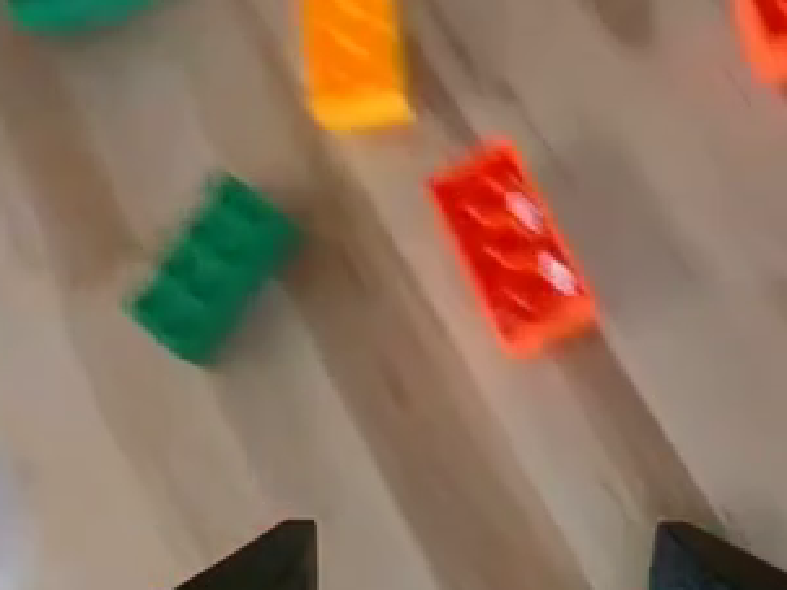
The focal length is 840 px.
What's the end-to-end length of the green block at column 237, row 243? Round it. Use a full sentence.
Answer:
The overall length of the green block at column 237, row 243 works out to 6 cm.
